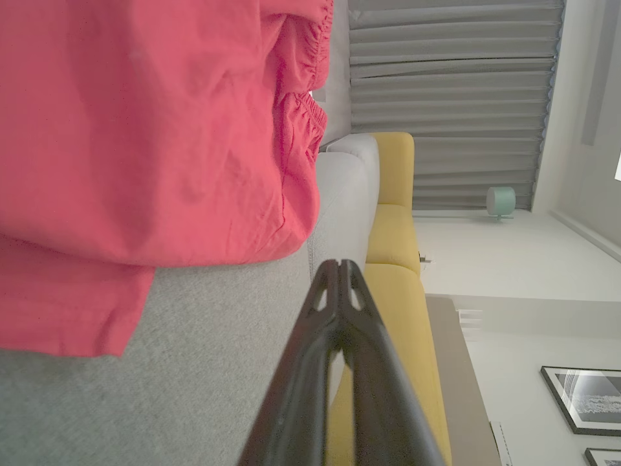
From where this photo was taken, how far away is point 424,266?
2.38 meters

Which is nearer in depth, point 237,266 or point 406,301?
Point 237,266

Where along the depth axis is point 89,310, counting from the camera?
0.12 meters

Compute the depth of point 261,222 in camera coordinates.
0.21 meters

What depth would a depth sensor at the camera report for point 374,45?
3.30 meters

